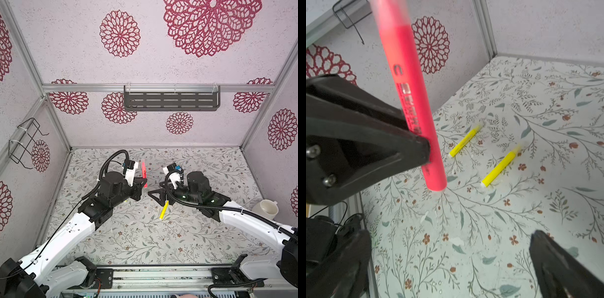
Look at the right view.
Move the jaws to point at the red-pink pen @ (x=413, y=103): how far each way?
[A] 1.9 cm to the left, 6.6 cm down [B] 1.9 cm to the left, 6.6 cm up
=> [B]
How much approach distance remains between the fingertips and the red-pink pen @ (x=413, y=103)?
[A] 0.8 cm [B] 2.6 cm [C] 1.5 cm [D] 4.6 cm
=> [B]
